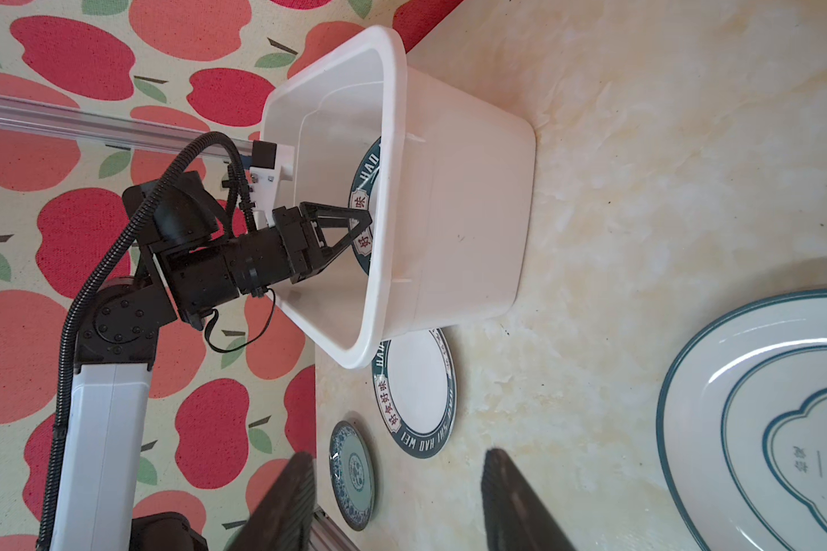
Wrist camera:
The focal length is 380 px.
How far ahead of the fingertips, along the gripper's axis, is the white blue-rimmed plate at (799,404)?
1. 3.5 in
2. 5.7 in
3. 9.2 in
1

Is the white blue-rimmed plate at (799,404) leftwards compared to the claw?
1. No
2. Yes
1

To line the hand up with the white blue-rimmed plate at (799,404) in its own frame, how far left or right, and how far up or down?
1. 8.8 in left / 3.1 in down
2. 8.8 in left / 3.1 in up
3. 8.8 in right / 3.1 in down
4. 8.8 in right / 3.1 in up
3

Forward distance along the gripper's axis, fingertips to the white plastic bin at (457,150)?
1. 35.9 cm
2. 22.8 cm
2

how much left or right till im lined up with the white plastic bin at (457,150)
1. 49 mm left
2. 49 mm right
2

